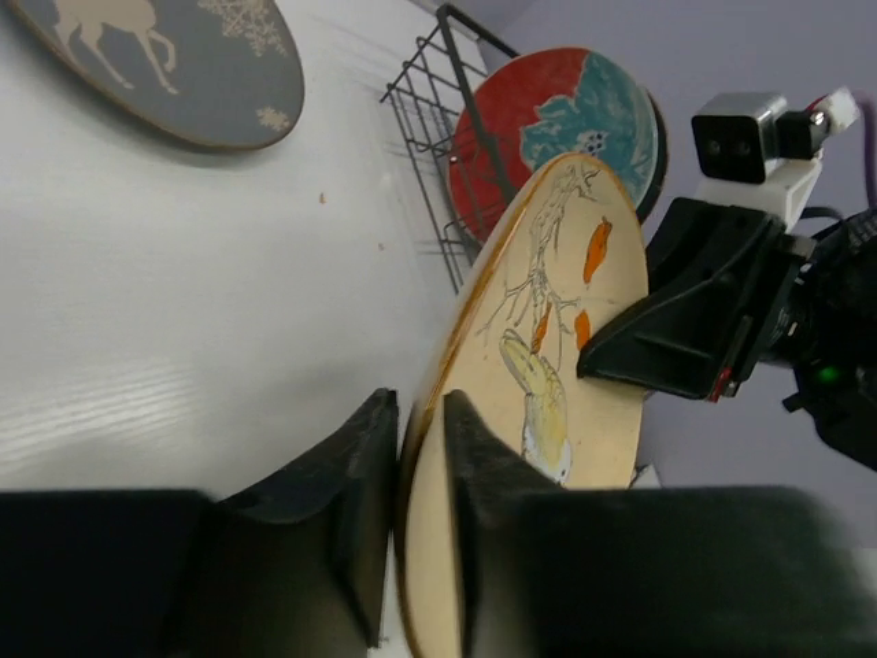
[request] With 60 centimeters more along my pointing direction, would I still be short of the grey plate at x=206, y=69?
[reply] no
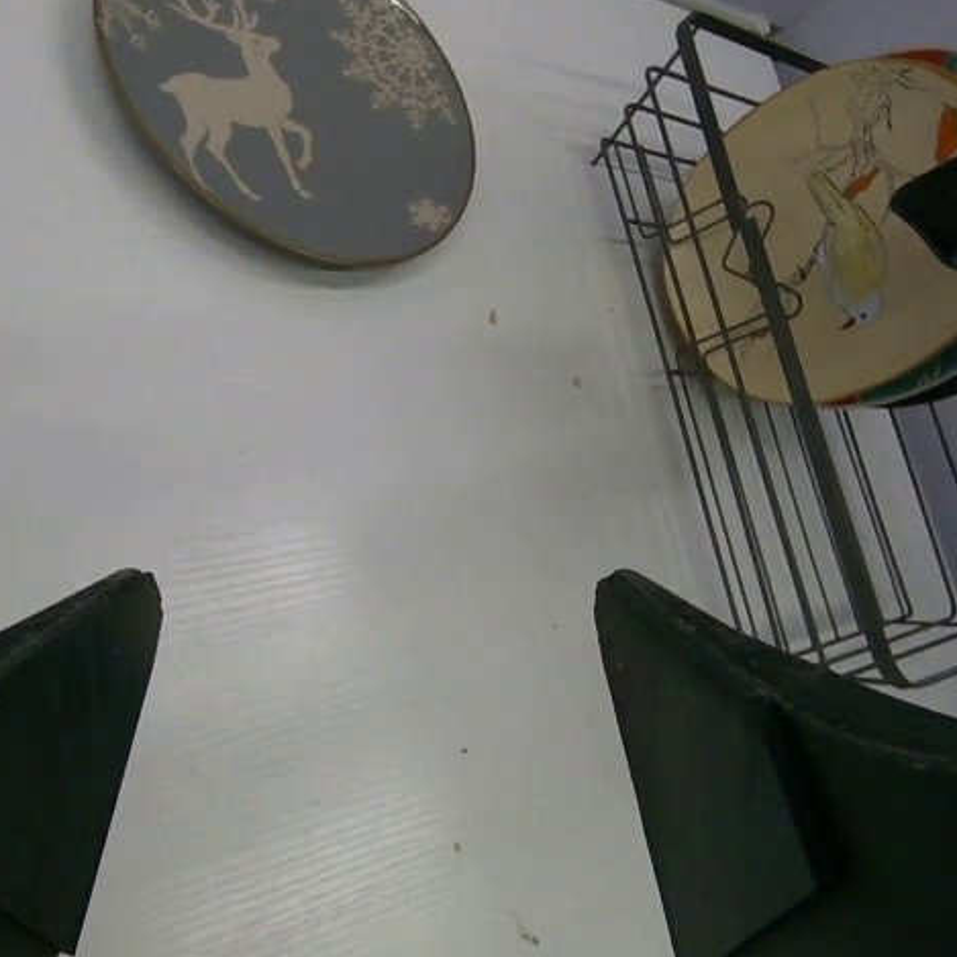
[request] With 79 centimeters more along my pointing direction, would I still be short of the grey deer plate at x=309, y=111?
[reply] no
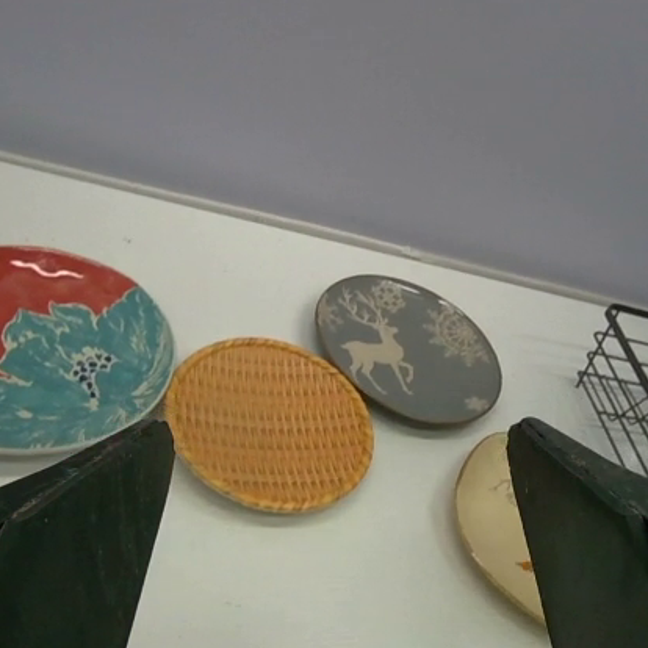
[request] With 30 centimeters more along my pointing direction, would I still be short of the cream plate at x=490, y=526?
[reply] no
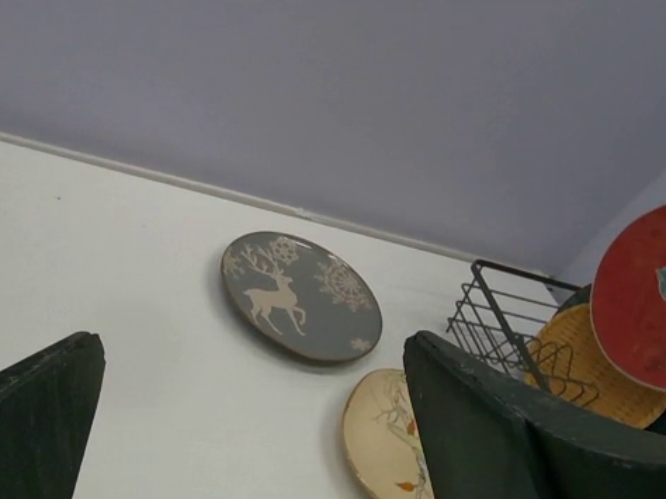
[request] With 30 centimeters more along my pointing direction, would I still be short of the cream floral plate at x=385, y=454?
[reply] no
